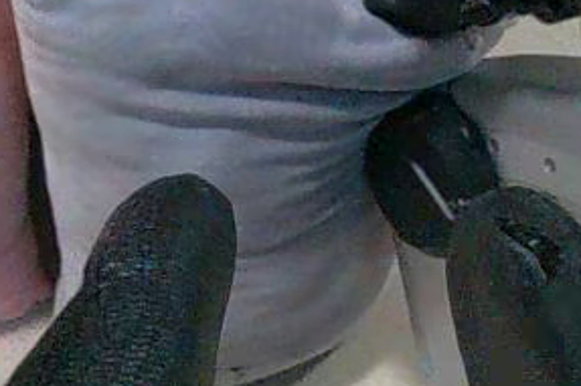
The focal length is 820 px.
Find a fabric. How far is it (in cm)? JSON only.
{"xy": [197, 33], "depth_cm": 35.6}
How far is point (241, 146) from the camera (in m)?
0.388
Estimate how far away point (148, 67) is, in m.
0.372
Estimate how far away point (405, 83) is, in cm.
38.6
